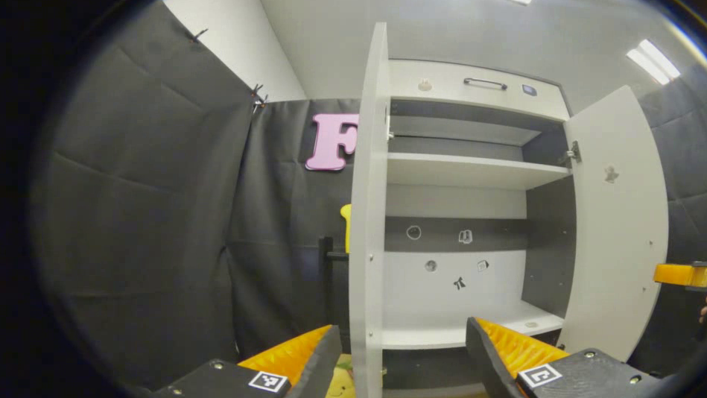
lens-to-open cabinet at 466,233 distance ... 53 cm
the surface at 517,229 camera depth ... 52 cm
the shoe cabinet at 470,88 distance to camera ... 34 cm
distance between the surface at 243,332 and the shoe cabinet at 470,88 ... 119 cm
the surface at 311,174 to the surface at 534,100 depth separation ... 53 cm
